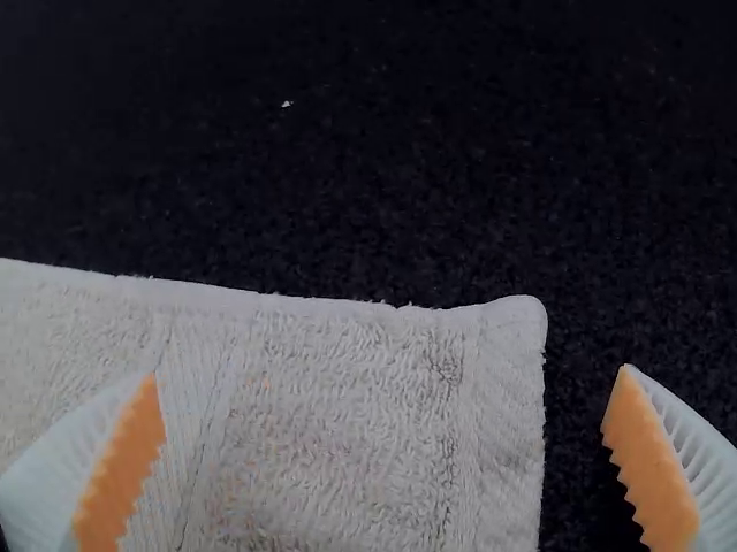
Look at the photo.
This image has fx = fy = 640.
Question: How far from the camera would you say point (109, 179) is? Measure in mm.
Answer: 174

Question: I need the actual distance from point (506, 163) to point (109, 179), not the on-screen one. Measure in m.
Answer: 0.114

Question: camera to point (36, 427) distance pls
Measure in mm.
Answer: 130

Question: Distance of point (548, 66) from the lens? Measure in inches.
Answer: 6.7

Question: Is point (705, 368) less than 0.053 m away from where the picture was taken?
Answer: No

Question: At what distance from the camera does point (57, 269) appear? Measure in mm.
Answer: 157

